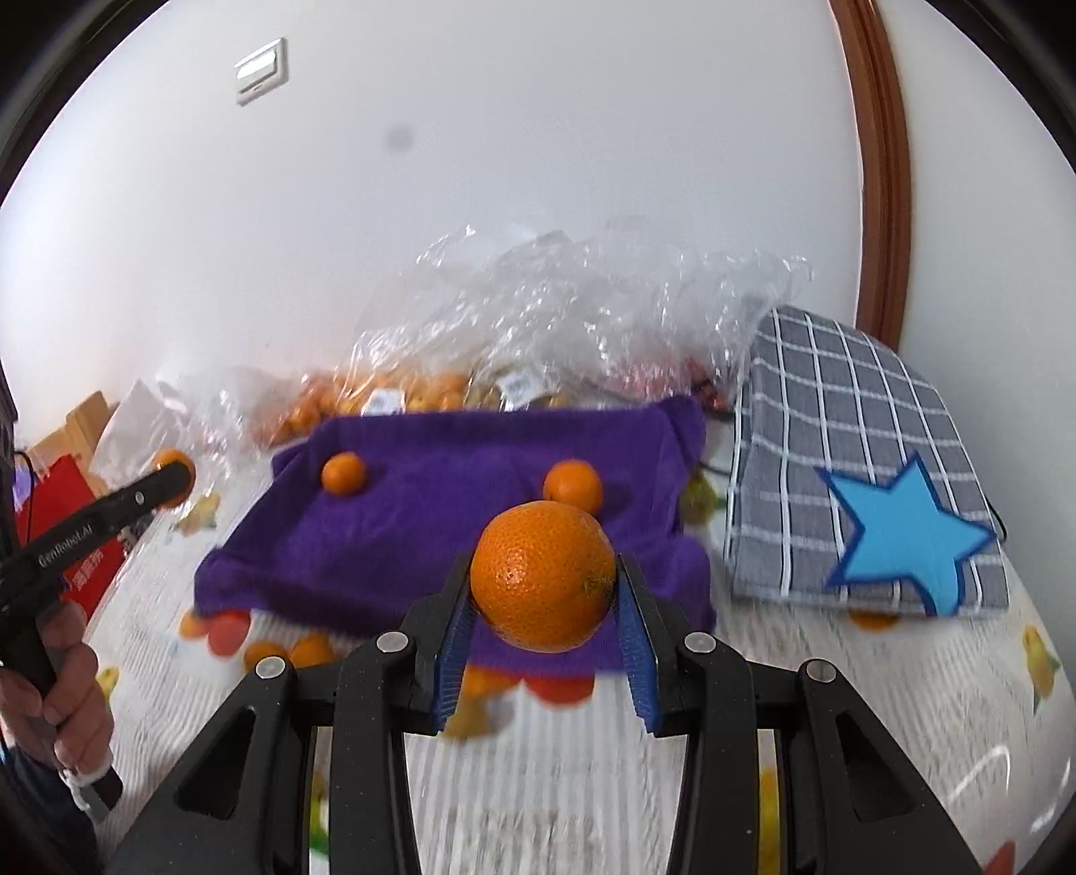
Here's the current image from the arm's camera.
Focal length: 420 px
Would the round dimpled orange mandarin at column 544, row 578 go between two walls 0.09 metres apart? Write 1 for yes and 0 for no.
1
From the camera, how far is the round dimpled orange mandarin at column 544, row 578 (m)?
around 0.094 metres
